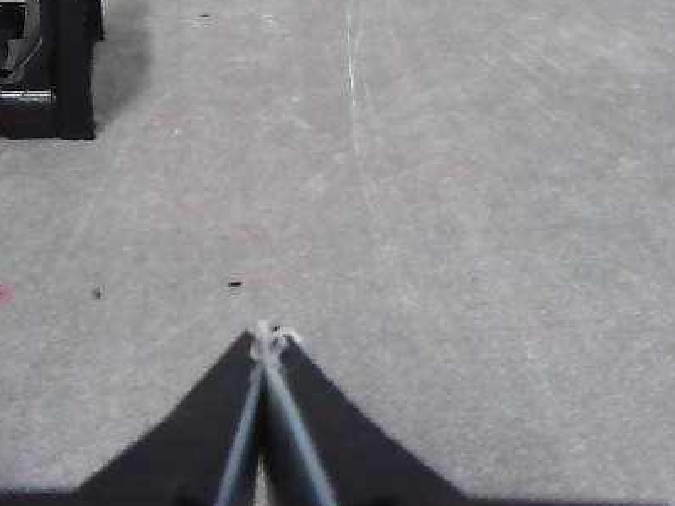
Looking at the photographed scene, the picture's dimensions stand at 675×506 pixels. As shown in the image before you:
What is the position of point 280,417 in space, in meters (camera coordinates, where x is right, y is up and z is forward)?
(-0.008, -0.022, 0.105)

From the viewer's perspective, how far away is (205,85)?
0.404 metres

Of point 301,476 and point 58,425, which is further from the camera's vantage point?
point 58,425

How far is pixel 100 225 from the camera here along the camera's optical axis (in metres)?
0.308

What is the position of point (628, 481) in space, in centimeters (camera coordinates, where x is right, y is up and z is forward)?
(8.9, -7.0, 25.0)

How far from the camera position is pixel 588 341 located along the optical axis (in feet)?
0.960

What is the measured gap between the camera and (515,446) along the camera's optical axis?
25.3cm

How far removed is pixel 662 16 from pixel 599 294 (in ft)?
0.995

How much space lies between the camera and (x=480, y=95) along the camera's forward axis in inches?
16.73

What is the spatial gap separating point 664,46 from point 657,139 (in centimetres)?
12.0

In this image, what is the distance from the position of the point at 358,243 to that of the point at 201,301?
0.073 m

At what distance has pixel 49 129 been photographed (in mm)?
348

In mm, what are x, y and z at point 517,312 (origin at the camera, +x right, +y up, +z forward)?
(68, -22, 299)

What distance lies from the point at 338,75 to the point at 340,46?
0.121 feet

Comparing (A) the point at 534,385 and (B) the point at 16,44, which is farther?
(B) the point at 16,44

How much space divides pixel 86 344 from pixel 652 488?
18.7 cm

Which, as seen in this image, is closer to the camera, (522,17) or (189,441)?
(189,441)

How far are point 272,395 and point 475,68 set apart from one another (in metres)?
0.372

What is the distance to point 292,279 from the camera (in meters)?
0.298

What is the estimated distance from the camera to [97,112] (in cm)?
37.3

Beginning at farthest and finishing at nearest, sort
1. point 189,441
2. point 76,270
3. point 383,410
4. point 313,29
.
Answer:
point 313,29, point 76,270, point 383,410, point 189,441

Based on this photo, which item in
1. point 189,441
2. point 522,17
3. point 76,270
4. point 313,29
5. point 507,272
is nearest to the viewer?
point 189,441

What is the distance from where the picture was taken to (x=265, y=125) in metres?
0.379
